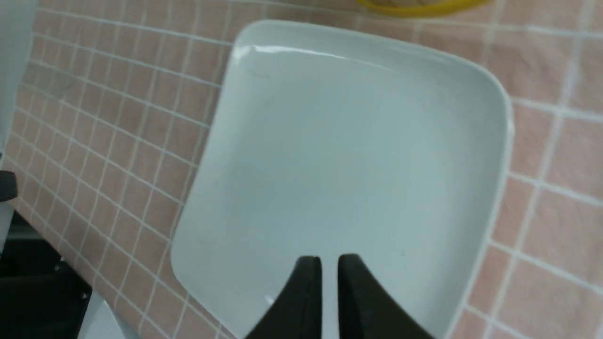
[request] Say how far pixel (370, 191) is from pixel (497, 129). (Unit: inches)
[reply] 3.7 inches
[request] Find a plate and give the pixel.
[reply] (353, 141)
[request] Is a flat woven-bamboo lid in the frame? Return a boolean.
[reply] false
